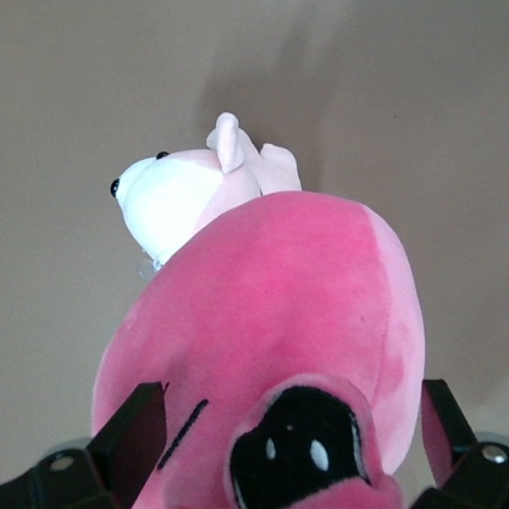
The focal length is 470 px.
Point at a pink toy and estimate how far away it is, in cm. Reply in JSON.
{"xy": [278, 332], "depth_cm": 15.9}
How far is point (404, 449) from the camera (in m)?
0.172
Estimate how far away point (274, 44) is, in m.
0.457
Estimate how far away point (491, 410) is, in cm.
62.1
